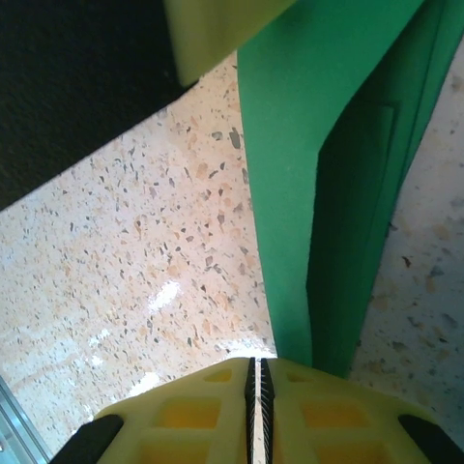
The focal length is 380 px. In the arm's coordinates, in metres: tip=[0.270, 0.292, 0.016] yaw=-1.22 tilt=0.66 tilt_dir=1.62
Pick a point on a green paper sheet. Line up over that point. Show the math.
Green paper sheet: at (340, 79)
Spot straight below the gripper: (280, 357)
Offset right in the image ≈ 0.015 m
Offset up in the image ≈ 0.067 m
Image right, in the arm's axes = (cos(yaw), sin(yaw)) = (cos(-1.22), sin(-1.22)) = (0.344, -0.939)
Image up, in the arm's axes = (-sin(yaw), cos(yaw)) = (0.939, 0.344)
Move = offset right * image right + offset up * image up = 0.015 * (0.344, -0.939) + 0.067 * (0.939, 0.344) = (0.068, 0.009) m
Goal = tip + move = (0.270, 0.292) + (0.068, 0.009) = (0.338, 0.301) m
Distance to move = sqrt(0.068^2 + 0.009^2) = 0.069 m
Lined up to begin with (within 0.02 m)? 0.069 >= 0.02, so no
